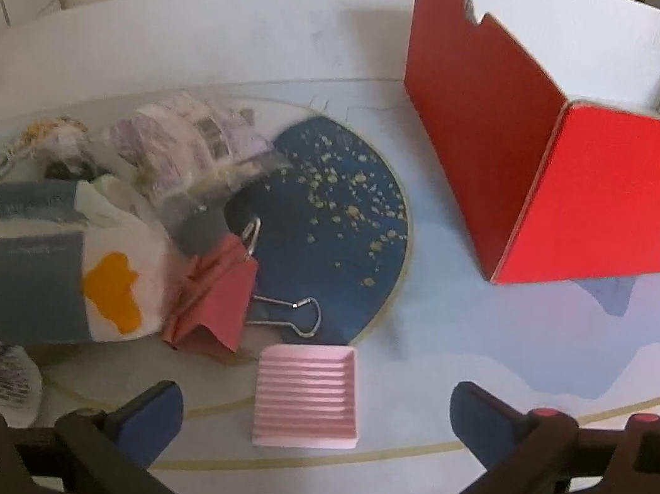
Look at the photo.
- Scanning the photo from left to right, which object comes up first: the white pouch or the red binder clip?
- the white pouch
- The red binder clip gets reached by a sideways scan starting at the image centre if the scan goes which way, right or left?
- left
